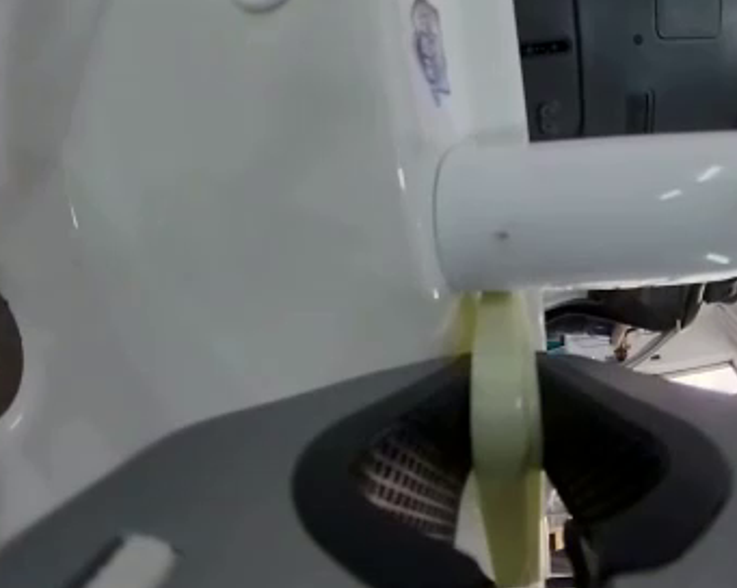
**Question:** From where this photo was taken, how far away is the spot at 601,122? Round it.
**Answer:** Approx. 38 cm

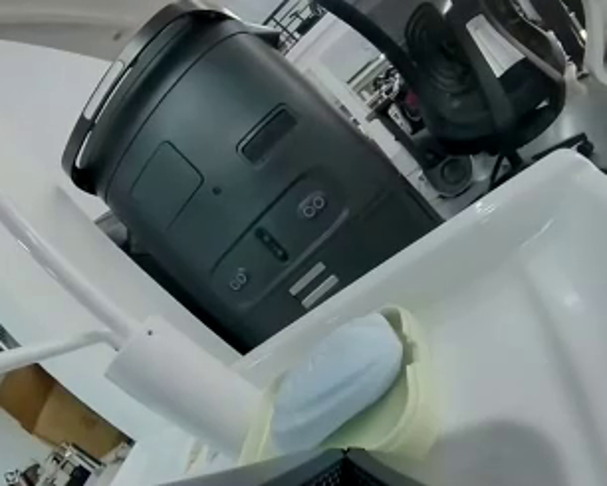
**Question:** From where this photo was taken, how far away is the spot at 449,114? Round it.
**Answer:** Approx. 73 cm

